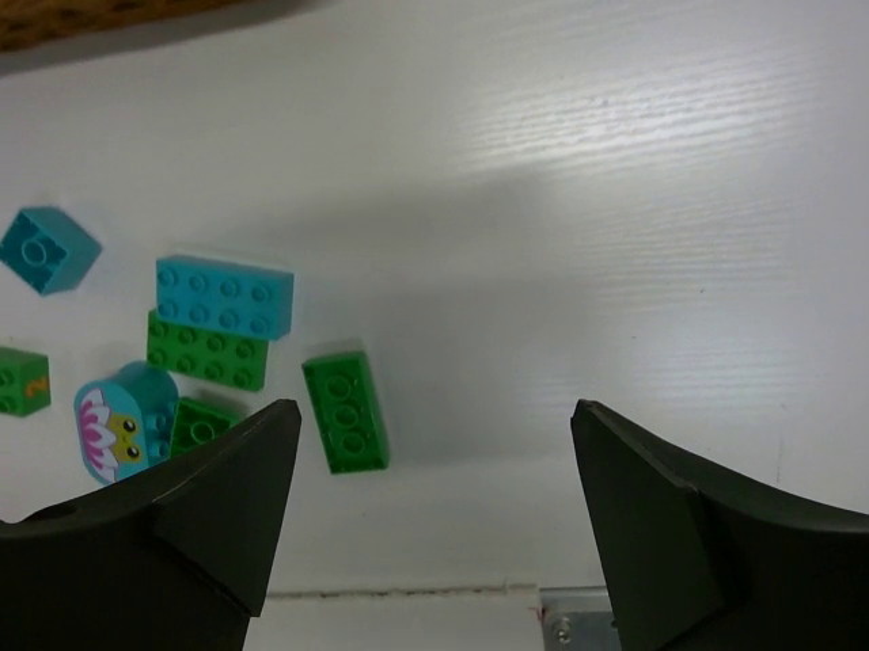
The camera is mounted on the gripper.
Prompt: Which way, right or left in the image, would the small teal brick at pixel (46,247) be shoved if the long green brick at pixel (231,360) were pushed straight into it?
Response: left

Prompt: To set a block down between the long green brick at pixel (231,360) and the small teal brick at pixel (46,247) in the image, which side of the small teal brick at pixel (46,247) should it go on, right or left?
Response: right

